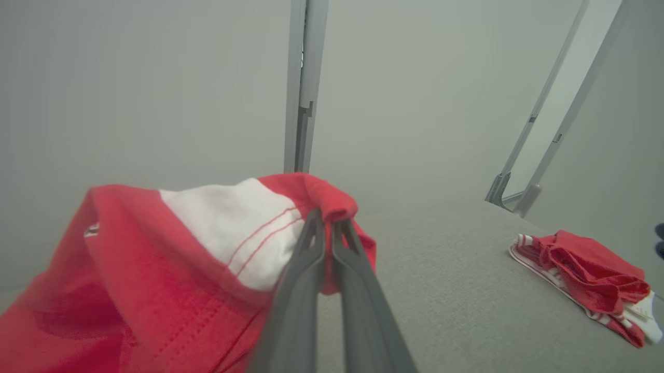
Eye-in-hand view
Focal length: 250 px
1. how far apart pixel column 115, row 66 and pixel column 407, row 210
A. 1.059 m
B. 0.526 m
B
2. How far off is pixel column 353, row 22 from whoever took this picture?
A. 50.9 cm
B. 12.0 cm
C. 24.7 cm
A
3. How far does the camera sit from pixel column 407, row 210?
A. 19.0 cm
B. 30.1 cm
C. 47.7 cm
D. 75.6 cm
C
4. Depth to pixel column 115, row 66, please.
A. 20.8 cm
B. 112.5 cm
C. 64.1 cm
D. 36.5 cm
D
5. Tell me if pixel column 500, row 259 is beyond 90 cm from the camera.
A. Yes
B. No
B
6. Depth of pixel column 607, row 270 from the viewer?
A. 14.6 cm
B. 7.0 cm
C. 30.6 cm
C
